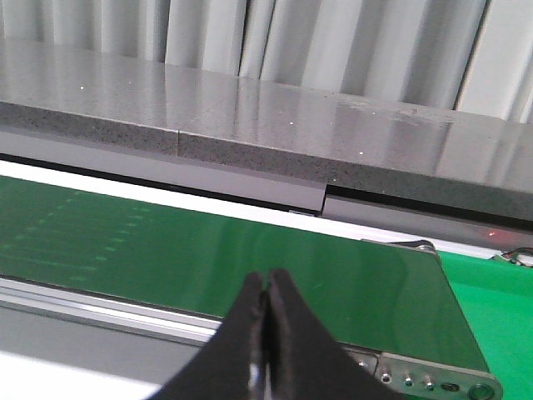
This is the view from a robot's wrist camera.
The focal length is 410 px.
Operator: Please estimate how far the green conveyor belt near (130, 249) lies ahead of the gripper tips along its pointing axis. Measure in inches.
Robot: ~8.2 inches.
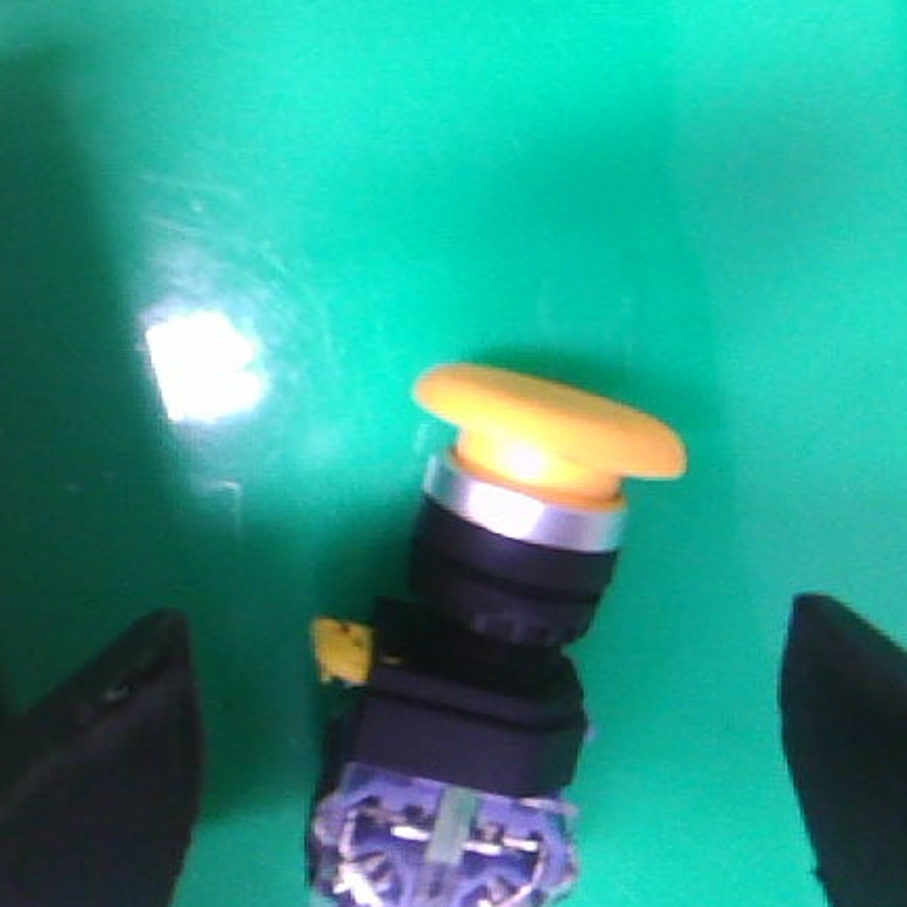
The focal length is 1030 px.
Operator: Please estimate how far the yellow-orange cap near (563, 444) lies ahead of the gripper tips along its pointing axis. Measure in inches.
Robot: ~0.4 inches.
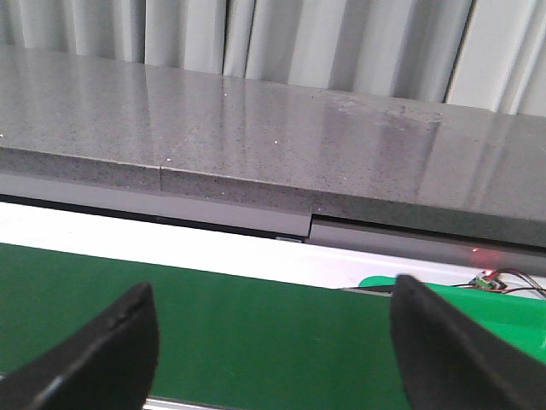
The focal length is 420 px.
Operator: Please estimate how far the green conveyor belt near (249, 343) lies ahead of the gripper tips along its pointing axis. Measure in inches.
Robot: ~7.8 inches.
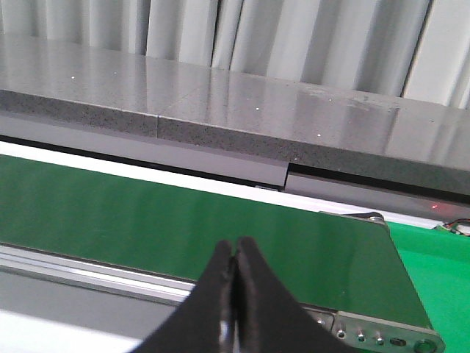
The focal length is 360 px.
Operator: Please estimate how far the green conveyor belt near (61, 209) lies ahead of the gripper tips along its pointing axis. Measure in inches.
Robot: ~8.4 inches.
